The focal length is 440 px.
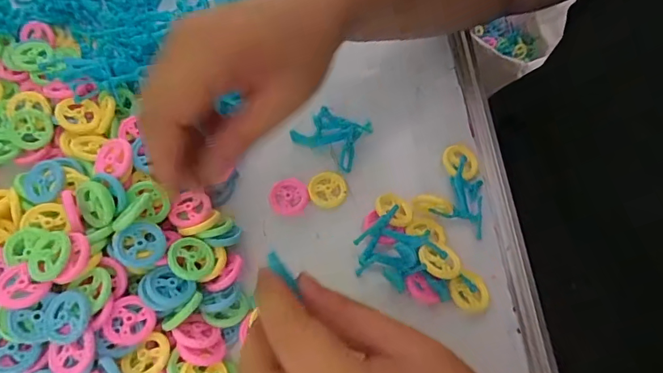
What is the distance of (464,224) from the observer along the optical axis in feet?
1.077

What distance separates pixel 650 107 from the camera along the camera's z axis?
0.462 m

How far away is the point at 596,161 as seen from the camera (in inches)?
19.01

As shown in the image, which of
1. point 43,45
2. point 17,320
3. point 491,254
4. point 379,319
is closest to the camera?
point 379,319

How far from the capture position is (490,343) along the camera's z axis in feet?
0.984

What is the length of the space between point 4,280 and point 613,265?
1.801ft

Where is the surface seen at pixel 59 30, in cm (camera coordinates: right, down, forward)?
(-24.1, -13.8, 38.6)

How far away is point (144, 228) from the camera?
10.95 inches

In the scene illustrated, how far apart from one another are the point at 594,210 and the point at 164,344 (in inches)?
18.08

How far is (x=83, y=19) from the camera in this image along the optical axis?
389mm

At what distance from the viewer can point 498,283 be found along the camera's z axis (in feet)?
1.019

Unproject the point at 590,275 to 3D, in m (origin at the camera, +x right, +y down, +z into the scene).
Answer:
(0.286, 0.099, 0.483)

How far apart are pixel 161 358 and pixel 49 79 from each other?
23.9cm

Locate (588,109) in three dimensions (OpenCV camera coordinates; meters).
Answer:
(0.283, -0.085, 0.483)

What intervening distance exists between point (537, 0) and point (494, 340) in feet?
0.923

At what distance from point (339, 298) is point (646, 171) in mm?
421

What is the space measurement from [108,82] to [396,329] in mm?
269

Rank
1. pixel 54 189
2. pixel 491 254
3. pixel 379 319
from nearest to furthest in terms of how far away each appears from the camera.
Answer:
pixel 379 319 < pixel 54 189 < pixel 491 254

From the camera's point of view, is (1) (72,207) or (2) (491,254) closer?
(1) (72,207)

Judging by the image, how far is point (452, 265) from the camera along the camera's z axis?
0.969 ft

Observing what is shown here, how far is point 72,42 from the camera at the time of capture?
37.7 cm

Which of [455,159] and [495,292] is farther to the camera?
[455,159]

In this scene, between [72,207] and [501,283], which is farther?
[501,283]
